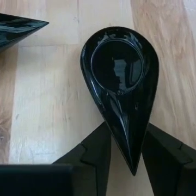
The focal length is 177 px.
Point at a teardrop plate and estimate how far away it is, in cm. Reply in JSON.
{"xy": [120, 81], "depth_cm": 9.9}
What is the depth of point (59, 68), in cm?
12.5
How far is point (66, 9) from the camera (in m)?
0.141
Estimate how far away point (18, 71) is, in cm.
12.2
